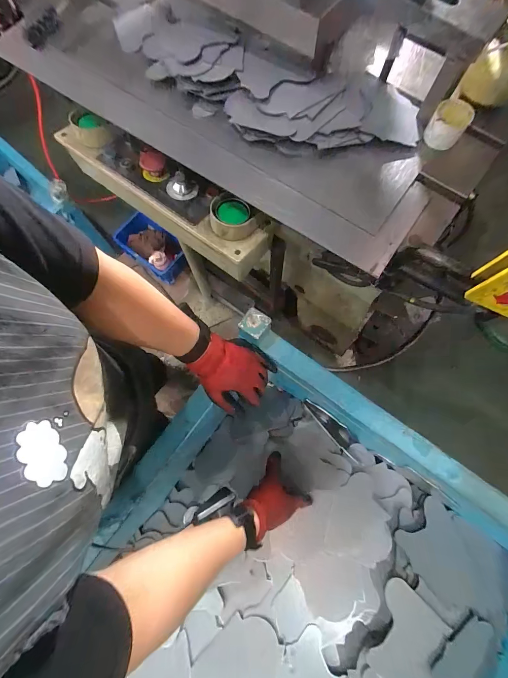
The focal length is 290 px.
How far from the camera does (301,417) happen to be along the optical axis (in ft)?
2.208

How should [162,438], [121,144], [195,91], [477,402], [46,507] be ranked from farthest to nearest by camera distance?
[477,402] → [121,144] → [195,91] → [162,438] → [46,507]

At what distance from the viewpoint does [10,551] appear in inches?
6.28

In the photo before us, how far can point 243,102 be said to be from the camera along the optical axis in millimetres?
562

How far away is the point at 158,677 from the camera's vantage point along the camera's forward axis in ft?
1.650

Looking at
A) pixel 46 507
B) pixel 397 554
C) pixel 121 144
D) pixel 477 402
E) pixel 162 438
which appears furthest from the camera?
pixel 477 402

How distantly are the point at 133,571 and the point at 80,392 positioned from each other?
0.217m

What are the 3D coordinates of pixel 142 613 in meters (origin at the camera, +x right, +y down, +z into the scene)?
(-0.108, 0.265, 0.279)

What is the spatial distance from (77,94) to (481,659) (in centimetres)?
130.4

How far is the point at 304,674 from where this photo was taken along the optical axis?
0.496 m

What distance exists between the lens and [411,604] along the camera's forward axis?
486 millimetres

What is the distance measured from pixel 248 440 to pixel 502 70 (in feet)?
2.776

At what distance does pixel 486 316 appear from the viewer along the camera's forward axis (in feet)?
4.735

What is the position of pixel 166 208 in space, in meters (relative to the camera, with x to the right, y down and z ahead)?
(-0.187, -0.278, 0.615)

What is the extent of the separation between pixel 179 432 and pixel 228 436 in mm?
226

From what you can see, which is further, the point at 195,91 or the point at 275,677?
the point at 195,91

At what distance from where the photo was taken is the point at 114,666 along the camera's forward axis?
22.5 cm

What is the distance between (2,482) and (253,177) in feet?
1.881

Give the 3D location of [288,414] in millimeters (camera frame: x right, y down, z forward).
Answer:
(78, 171, 653)

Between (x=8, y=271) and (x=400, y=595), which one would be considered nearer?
(x=8, y=271)

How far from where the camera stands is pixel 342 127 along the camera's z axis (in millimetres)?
552

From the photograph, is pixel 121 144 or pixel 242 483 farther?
pixel 121 144

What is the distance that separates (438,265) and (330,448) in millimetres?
408
